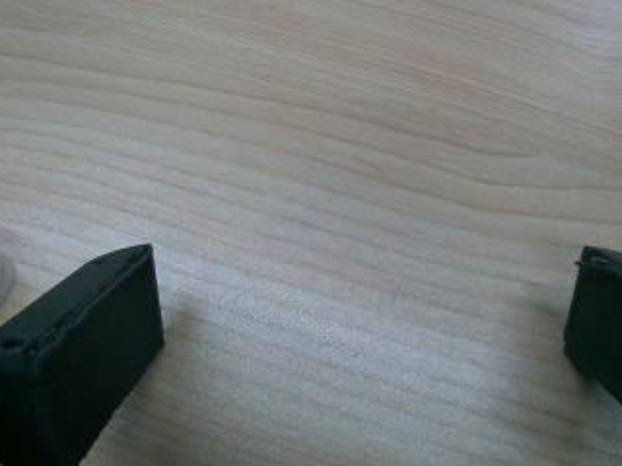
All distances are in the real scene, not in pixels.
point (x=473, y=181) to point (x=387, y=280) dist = 3.7cm
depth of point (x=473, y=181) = 11.2cm
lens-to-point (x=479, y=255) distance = 10.3cm
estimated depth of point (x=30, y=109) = 12.9cm
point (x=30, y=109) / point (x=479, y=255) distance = 13.6cm
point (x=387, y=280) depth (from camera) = 10.1cm
